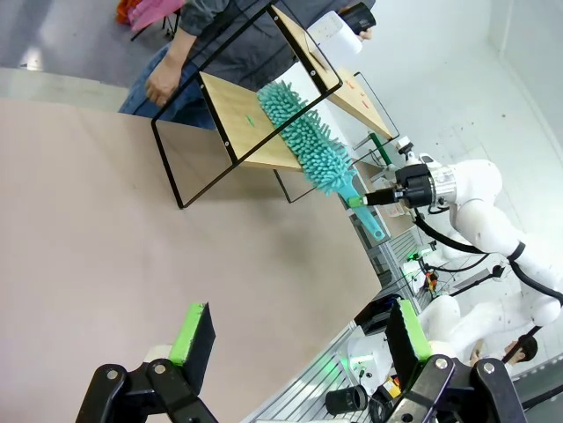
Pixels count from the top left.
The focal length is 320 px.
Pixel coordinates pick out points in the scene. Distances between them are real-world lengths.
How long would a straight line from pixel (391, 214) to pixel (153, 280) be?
192.6 centimetres.

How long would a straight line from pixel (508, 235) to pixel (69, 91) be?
223.6 centimetres.

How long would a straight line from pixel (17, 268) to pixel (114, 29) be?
274.5 centimetres.

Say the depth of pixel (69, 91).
158.4 centimetres.

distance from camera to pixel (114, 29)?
216.0 centimetres.

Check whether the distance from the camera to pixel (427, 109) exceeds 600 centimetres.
No.

